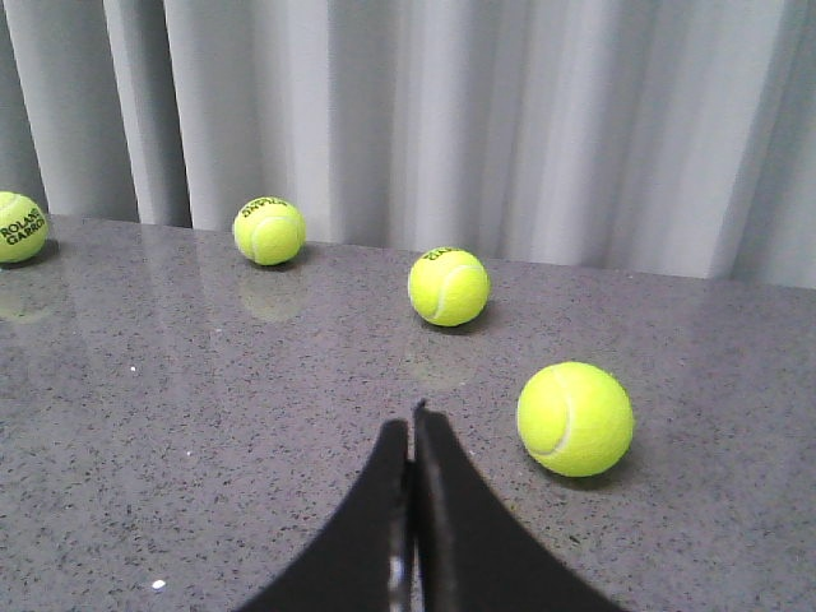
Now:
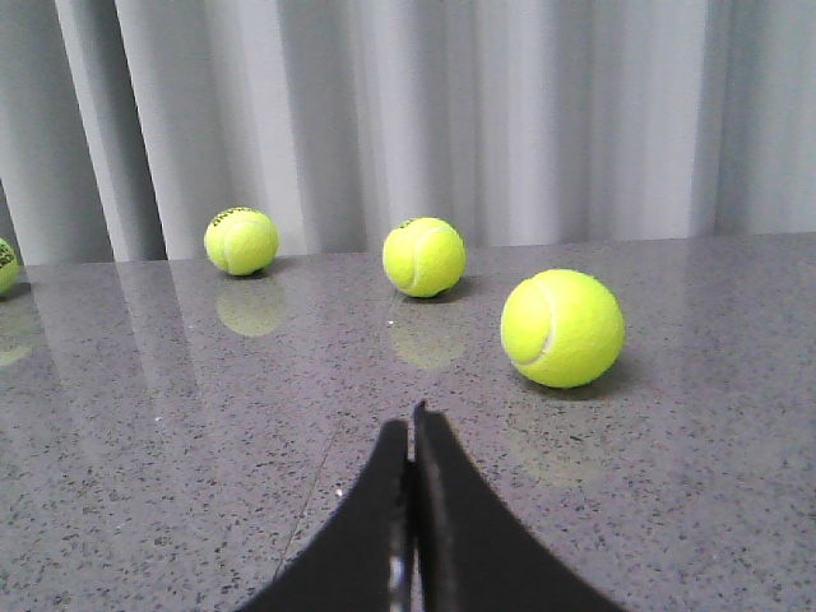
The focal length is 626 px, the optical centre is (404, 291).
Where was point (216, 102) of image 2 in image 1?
[254, 78]
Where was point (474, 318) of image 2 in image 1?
[490, 361]
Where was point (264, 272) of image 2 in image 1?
[289, 263]
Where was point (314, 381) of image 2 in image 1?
[335, 426]
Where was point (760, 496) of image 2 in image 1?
out of view
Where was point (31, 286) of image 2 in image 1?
[59, 246]
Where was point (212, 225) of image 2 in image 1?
[242, 214]
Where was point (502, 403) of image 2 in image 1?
[510, 483]
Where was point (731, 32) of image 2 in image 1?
[789, 81]
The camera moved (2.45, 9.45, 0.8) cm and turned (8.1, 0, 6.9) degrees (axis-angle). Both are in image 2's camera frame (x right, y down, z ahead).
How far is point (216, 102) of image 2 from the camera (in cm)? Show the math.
Same point in image 1: (254, 78)
Lens distortion: small
With the camera's turn undone = (254, 78) rotated by (-8.1, 0, -6.9) degrees = (241, 191)
Parallax in y = 191 - 102 = 89 px
Pixels from centre = 191 - 291 = -100 px
Depth = (focal length * move down - pixels from centre * move ahead) / parallax = (626 * 9.45 - (-100) * 0.8) / 89 = (5915.7 - (-80)) / 89 = 5995.7 / 89 = 67.4 cm
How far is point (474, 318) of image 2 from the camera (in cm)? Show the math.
Same point in image 1: (490, 361)
Lens distortion: small
With the camera's turn undone = (490, 361) rotated by (-8.1, 0, -6.9) degrees = (506, 441)
Parallax in y = 441 - 318 = 123 px
Pixels from centre = 441 - 291 = 150 px
Depth = (focal length * move down - pixels from centre * move ahead) / parallax = (626 * 9.45 - 150 * 0.8) / 123 = (5915.7 - 120) / 123 = 5795.7 / 123 = 47.1 cm
